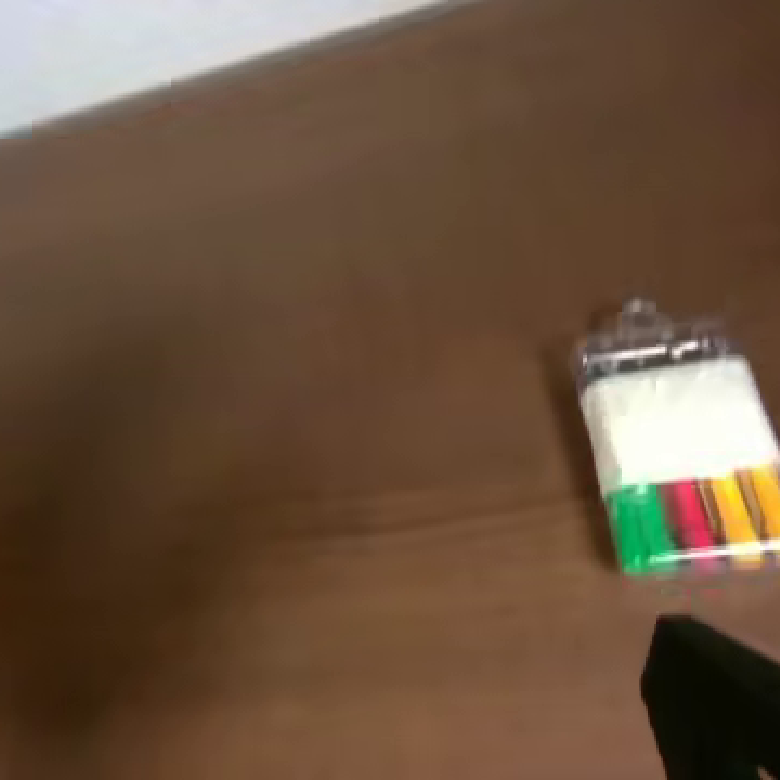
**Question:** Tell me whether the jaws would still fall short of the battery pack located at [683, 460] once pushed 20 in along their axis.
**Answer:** no

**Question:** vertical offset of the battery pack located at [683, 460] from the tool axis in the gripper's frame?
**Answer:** 72 mm down.

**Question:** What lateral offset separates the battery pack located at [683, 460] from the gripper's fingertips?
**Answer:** 152 mm right.

